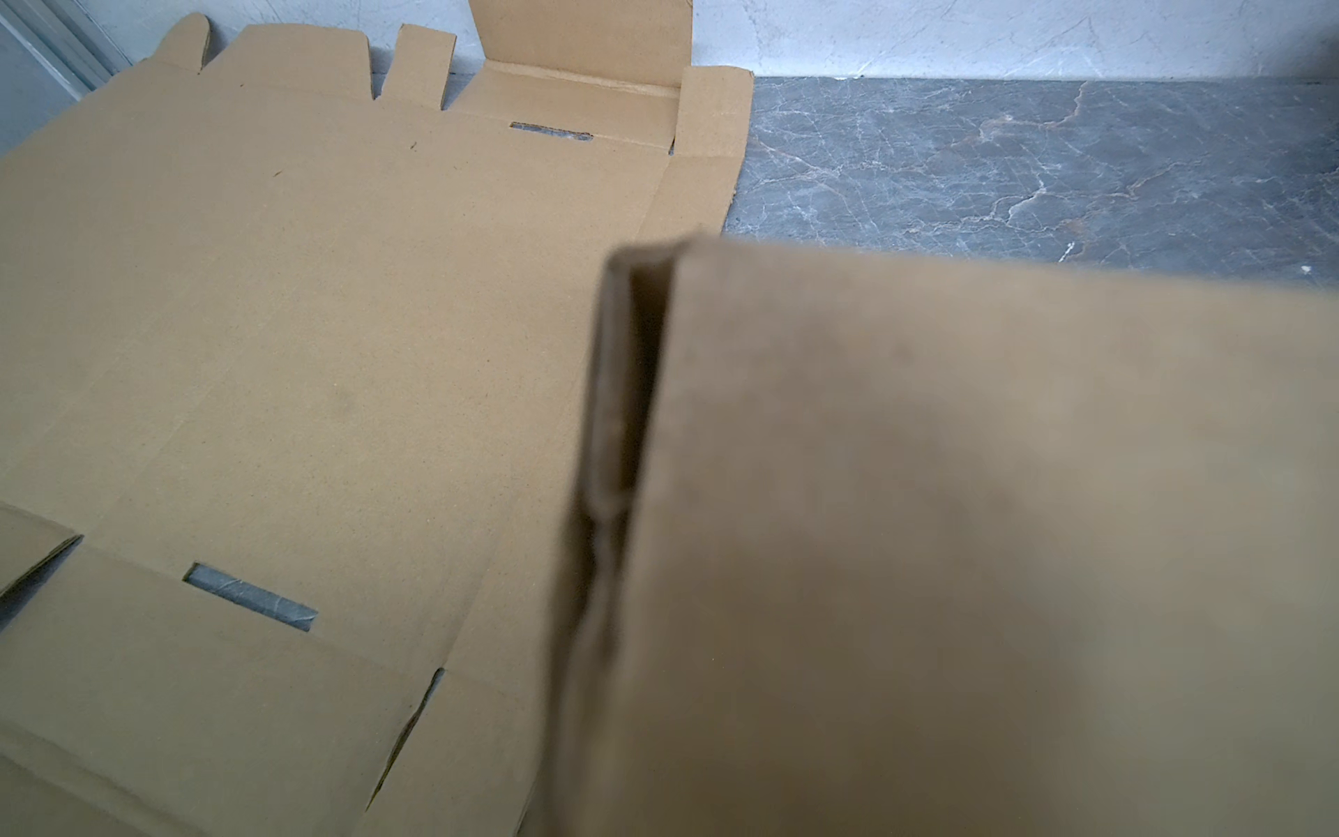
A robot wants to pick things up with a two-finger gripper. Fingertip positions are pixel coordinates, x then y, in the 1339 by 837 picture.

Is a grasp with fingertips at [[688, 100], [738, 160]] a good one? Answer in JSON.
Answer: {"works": false, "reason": "slips"}

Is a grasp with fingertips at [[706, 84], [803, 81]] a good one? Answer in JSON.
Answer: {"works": false, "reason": "misses"}

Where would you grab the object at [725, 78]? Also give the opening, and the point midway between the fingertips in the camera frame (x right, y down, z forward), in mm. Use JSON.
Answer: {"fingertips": [[660, 122], [765, 135]], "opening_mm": 65, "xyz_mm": [27, -154, 286]}

